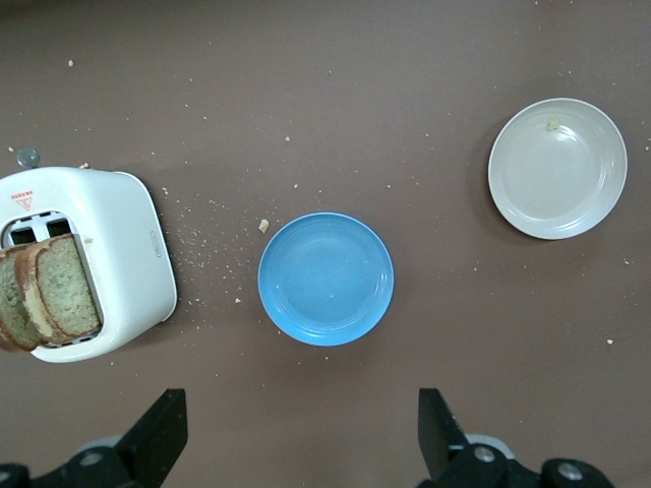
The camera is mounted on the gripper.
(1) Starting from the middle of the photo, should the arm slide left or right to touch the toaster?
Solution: left
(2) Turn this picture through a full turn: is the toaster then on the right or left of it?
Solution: left
